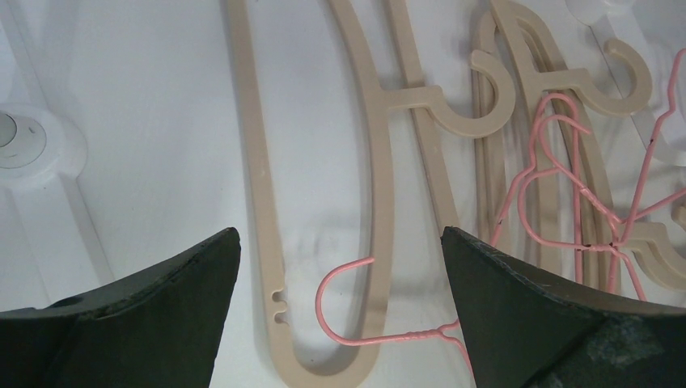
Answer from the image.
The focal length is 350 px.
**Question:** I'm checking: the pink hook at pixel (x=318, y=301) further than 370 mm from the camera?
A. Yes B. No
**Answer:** B.

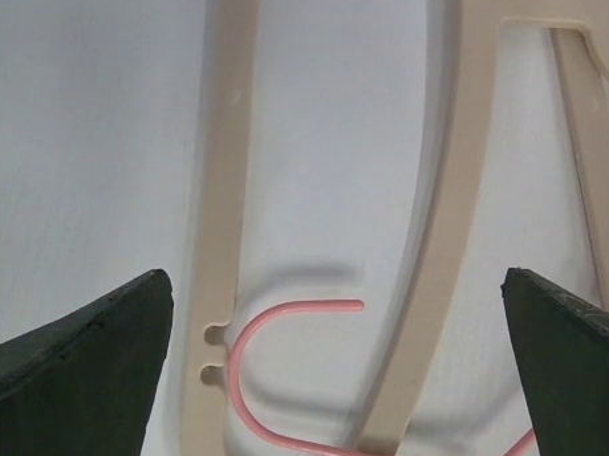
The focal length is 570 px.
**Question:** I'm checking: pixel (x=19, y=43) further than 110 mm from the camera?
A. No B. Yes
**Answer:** B.

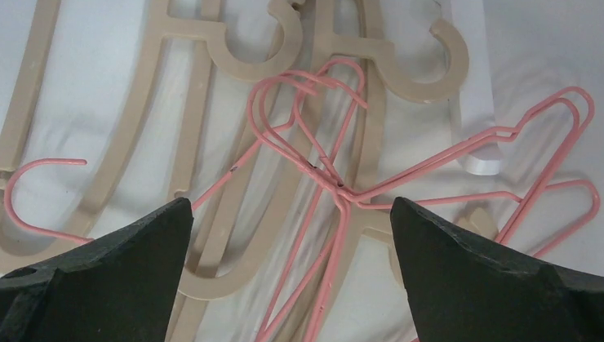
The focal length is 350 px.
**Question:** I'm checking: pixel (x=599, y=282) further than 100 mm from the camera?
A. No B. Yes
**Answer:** A.

